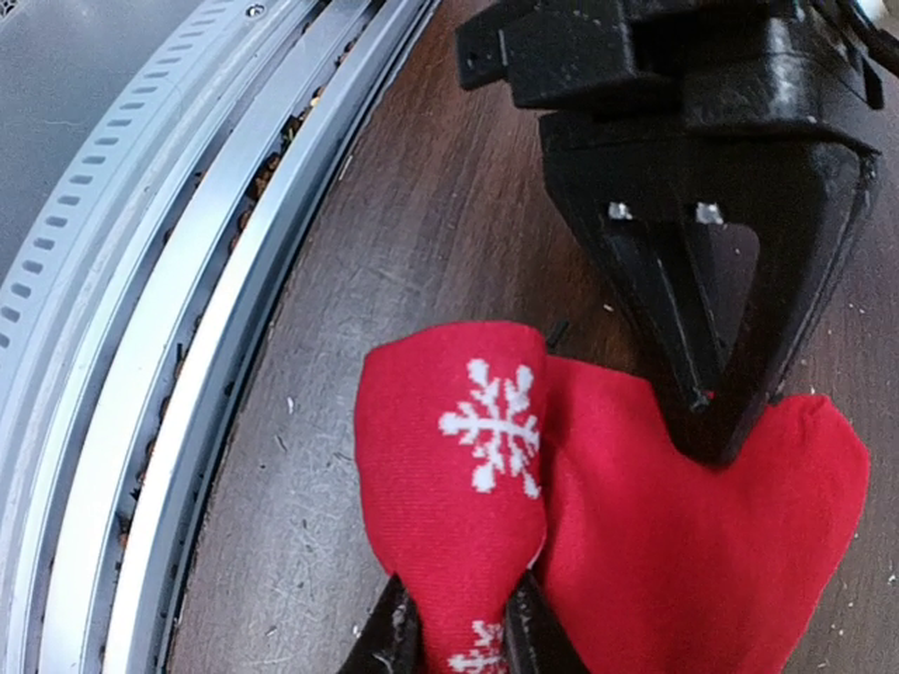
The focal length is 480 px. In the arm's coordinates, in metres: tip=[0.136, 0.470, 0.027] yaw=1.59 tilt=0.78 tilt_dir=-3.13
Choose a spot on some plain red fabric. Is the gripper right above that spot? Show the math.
Plain red fabric: at (679, 567)
Going straight down, the gripper lands at: (463, 590)
Offset right in the image ≈ 0.052 m
Offset up in the image ≈ -0.001 m
Image right, in the arm's axes = (cos(yaw), sin(yaw)) = (cos(1.59), sin(1.59)) = (-0.019, 1.000)
Image up, in the arm's axes = (-sin(yaw), cos(yaw)) = (-1.000, -0.019)
Move = offset right × image right + offset up × image up = 0.052 × (-0.019, 1.000) + (-0.001) × (-1.000, -0.019) = (0.000, 0.052) m
New position = tip + move = (0.136, 0.470) + (0.000, 0.052) = (0.136, 0.522) m
Length of the move = √(0.000² + 0.052²) = 0.052 m
Lined up (within 0.02 m)? 0.052 ≥ 0.02, so no
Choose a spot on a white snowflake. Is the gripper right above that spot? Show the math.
White snowflake: at (492, 431)
Going straight down, the gripper lands at: (463, 590)
Offset right in the image ≈ 0.006 m
Offset up in the image ≈ 0.031 m
Image right, in the arm's axes = (cos(yaw), sin(yaw)) = (cos(1.59), sin(1.59)) = (-0.019, 1.000)
Image up, in the arm's axes = (-sin(yaw), cos(yaw)) = (-1.000, -0.019)
Move = offset right × image right + offset up × image up = 0.006 × (-0.019, 1.000) + 0.031 × (-1.000, -0.019) = (-0.031, 0.005) m
New position = tip + move = (0.136, 0.470) + (-0.031, 0.005) = (0.105, 0.475) m
Length of the move = √((-0.031)² + 0.005²) = 0.031 m
Lined up (within 0.02 m)? 0.031 ≥ 0.02, so no
